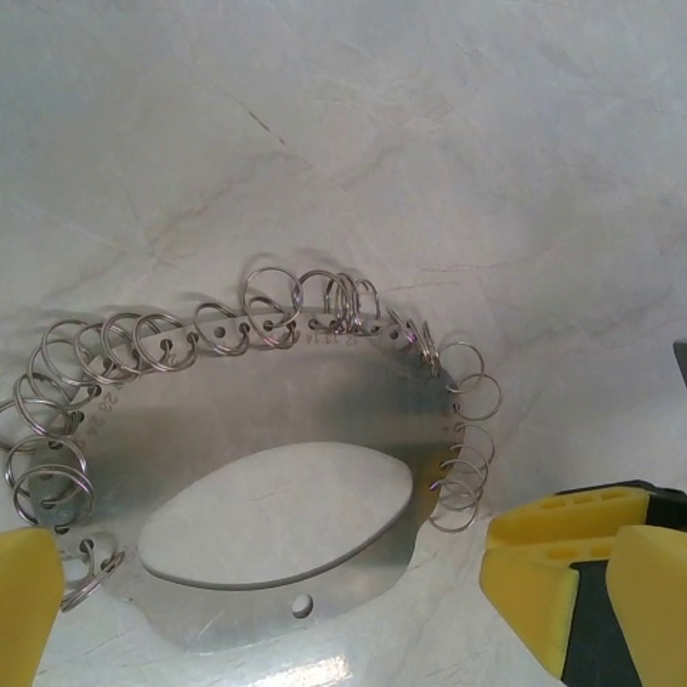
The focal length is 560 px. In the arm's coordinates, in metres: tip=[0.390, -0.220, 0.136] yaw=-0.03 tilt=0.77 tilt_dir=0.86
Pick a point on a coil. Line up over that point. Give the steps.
Coil: pixel (110, 357)
Going straight down, the gripper lands at: (157, 483)
Error right in the image ≈ -0.016 m
Error up in the image ≈ 0.042 m
Image right, in the arm's axes = (cos(yaw), sin(yaw)) = (cos(-0.03), sin(-0.03)) = (1.000, -0.030)
Image up, in the arm's axes = (-sin(yaw), cos(yaw)) = (0.030, 1.000)
Move = error right · image right + error up · image up = -0.016 · (1.000, -0.030) + 0.042 · (0.030, 1.000) = (-0.015, 0.042) m
Target = tip + move = (0.390, -0.220) + (-0.015, 0.042) = (0.375, -0.178) m
Distance to move = √((-0.015)² + 0.042²) = 0.045 m
Lined up before the move (within 0.02 m)? 0.045 ≥ 0.02, so no
